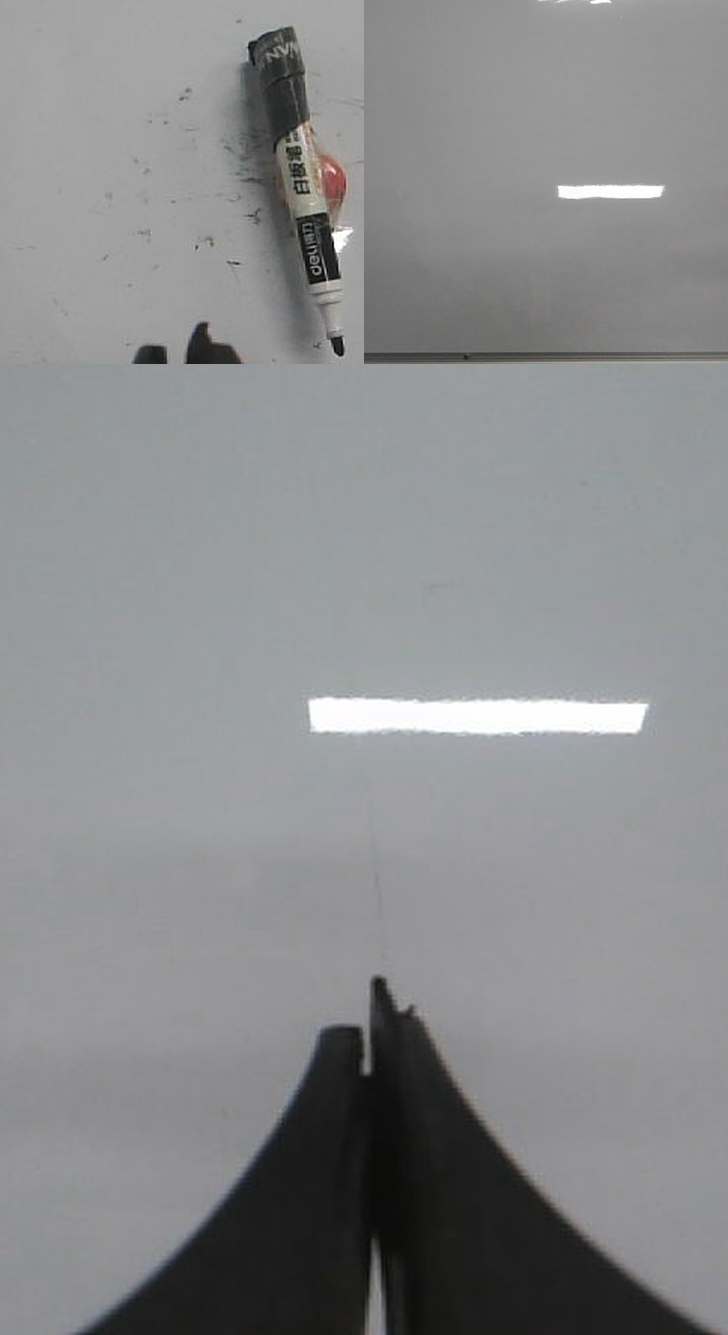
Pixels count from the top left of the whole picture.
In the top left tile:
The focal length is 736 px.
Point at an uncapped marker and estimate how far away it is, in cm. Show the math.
Position in the image: (307, 209)
Opposite edges: (286, 198), (324, 188)
Apparent size = √((324 − 286)² + (198 − 188)²) = 39 px
Physical size ≈ 1.6 cm
Distance = focal length × physical size ÷ apparent size = 736 × 1.6 ÷ 39 = 30.2 cm
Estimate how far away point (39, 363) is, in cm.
33.3
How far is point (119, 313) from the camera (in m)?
0.331
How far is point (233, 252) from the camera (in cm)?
32.9
